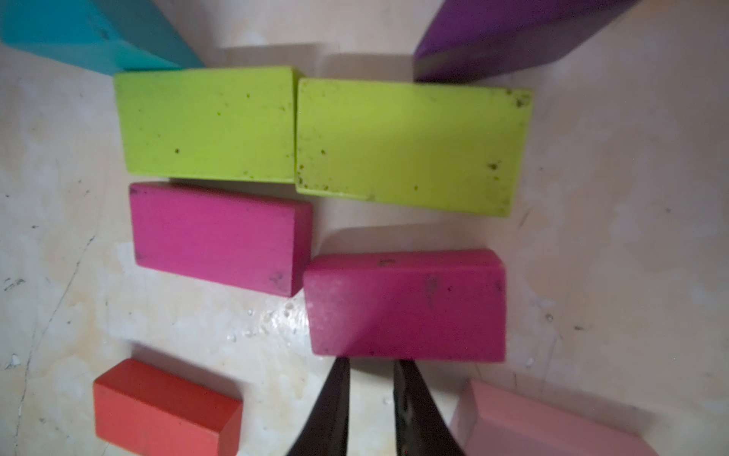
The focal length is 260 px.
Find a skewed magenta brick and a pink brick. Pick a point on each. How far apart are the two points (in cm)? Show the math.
Skewed magenta brick: at (421, 304), depth ≈ 7.7 cm
Pink brick: at (499, 423), depth ≈ 7.9 cm
Gap across the image ≈ 4.3 cm
Depth gap = 7.9 - 7.7 = 0.2 cm
Total distance = sqrt(gap across the image^2 + depth gap^2) = sqrt(4.3^2 + 0.2^2) = 4.3 cm
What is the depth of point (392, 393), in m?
0.101
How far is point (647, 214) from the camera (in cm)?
7.5
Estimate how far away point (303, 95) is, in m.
0.070
